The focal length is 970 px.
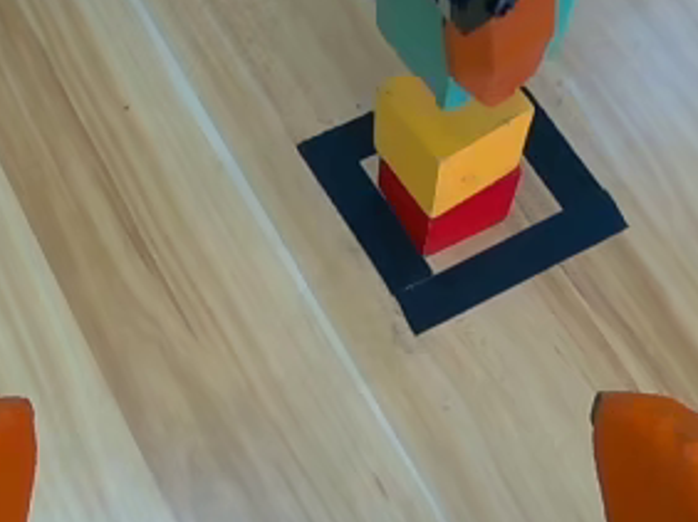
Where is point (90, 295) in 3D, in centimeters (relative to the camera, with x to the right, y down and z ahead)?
(-10.9, 1.5, 40.2)

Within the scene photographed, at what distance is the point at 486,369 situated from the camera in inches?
15.38

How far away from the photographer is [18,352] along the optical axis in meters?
0.39

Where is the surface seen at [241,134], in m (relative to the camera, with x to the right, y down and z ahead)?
(-0.048, -0.055, 0.435)

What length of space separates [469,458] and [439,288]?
2.85 inches

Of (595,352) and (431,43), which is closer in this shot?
(431,43)

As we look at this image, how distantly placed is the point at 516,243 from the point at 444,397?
0.07 m

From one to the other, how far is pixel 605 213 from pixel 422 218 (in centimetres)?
8.5

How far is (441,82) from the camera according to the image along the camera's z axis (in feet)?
0.90

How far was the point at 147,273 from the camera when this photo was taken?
1.334ft

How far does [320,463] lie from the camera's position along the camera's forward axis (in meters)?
0.37

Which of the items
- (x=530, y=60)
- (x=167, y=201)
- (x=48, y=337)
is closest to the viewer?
(x=530, y=60)

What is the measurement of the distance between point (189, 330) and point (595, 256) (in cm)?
17.0

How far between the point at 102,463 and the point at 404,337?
13.1 cm

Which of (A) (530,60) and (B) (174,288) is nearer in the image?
(A) (530,60)

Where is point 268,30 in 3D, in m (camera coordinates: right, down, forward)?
(-0.038, -0.104, 0.458)

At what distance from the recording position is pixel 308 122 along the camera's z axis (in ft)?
1.44

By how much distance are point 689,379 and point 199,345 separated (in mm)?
196

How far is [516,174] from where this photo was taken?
385 mm

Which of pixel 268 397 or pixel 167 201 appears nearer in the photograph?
pixel 268 397

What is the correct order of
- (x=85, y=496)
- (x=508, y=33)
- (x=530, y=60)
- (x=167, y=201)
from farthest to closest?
(x=167, y=201)
(x=85, y=496)
(x=530, y=60)
(x=508, y=33)

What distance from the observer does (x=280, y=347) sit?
1.291ft

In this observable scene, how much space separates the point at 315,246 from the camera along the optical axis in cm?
41.3
